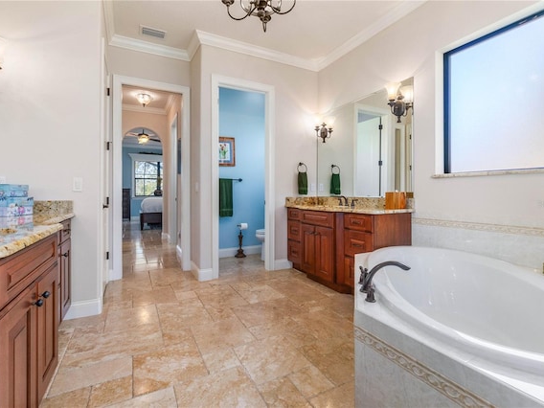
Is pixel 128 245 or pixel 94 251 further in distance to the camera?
pixel 128 245

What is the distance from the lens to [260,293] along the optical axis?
285 centimetres

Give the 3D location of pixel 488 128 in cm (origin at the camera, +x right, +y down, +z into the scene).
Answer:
(172, -60, 223)

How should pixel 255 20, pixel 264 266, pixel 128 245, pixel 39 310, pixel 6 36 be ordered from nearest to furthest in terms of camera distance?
pixel 39 310, pixel 6 36, pixel 255 20, pixel 264 266, pixel 128 245

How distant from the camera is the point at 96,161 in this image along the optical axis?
2.27m

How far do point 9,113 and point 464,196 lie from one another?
3632 mm

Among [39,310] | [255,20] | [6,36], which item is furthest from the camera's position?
[255,20]

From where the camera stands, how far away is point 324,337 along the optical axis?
198 cm

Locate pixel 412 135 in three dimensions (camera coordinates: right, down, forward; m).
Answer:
(1.36, -0.66, 2.70)

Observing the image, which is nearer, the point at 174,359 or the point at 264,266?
the point at 174,359

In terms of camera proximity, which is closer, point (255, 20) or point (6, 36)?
point (6, 36)

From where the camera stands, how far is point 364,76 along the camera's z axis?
3.23 metres

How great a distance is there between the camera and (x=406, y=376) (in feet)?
3.12

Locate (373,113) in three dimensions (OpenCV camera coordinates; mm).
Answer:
(1149, -1032, 3159)

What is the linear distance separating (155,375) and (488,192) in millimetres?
2612

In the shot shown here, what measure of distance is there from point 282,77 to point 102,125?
2.37m

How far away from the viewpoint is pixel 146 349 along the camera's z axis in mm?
1816

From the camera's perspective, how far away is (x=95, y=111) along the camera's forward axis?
2.26m

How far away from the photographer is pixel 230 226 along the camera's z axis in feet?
15.2

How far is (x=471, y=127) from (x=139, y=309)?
326cm

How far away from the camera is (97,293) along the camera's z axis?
91.6 inches

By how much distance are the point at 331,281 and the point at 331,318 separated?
685 mm

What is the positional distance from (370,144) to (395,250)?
1572mm
